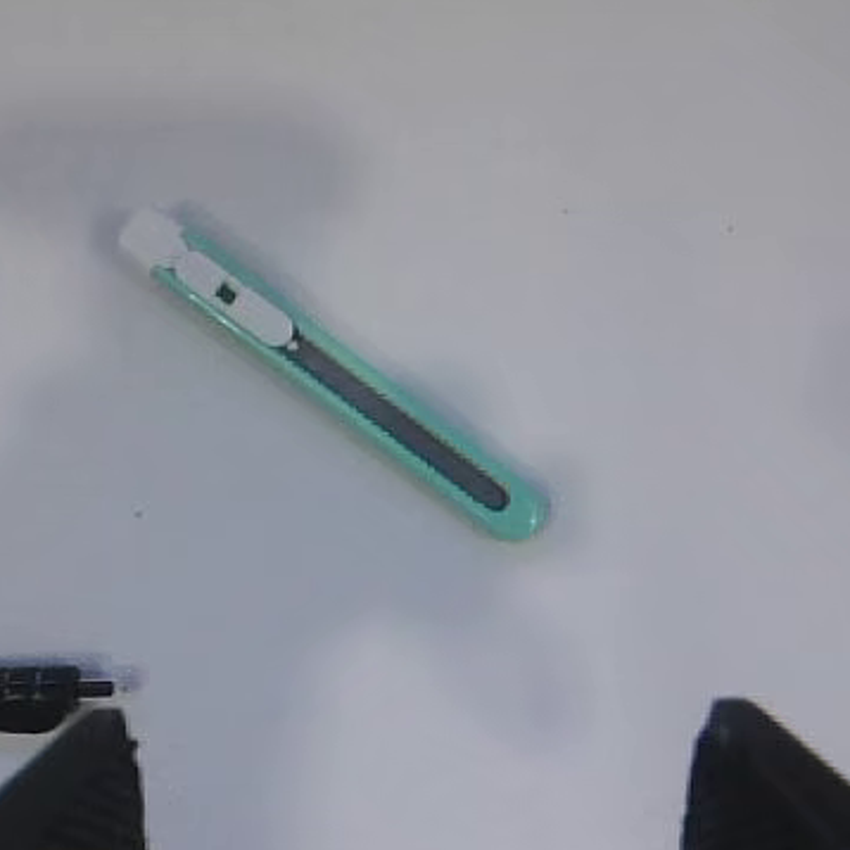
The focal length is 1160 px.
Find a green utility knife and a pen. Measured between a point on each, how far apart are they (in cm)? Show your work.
Green utility knife: at (397, 421), depth ~ 29.2 cm
Pen: at (1, 699), depth ~ 28.0 cm
Gap in the image plane ~ 11.6 cm
Depth gap = 29.2 - 28.0 = 1.2 cm
Distance = sqrt(gap in the image plane**2 + depth gap**2) = sqrt(11.6**2 + 1.2**2) = 11.7 cm
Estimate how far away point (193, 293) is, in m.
0.291
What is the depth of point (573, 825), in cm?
28.8
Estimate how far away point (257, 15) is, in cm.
31.3
